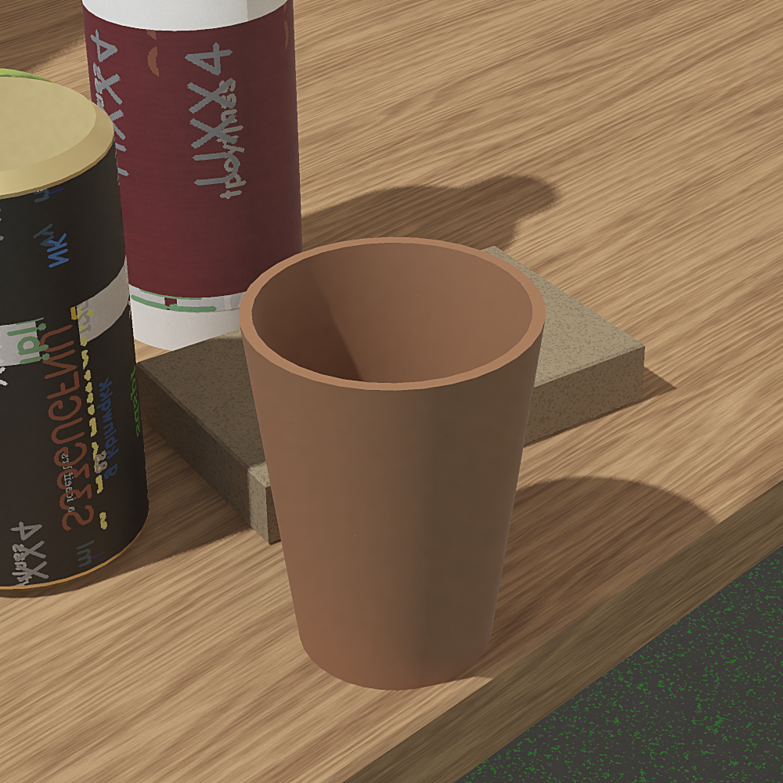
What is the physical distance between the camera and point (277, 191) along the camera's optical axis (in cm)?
59.5

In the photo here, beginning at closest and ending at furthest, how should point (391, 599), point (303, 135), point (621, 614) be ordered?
point (391, 599) < point (621, 614) < point (303, 135)

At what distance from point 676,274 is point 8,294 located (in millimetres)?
272

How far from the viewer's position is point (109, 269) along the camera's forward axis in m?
0.476

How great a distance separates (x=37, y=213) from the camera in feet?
1.476

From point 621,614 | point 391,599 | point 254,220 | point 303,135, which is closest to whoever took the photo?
point 391,599

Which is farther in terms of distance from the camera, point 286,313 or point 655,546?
point 655,546

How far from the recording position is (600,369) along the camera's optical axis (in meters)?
0.568

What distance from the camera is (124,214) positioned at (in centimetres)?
59.4

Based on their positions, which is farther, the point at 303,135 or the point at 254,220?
the point at 303,135

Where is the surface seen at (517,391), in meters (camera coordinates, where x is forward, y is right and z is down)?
(0.433, 0.028, 0.000)

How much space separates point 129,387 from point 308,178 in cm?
23.4

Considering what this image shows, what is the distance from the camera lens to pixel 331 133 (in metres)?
0.751

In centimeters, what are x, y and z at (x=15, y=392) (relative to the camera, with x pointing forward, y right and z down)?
(47.1, -9.3, 0.0)

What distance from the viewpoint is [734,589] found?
198.5cm

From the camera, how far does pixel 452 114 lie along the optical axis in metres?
0.765

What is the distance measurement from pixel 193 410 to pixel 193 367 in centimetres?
2.3

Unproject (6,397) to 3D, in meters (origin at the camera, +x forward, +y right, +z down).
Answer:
(0.472, -0.095, 0.001)

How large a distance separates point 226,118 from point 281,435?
0.163m

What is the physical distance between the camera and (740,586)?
1.988m

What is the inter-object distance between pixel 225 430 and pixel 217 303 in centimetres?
7.7

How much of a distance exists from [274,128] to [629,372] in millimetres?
131

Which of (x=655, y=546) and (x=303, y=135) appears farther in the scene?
(x=303, y=135)
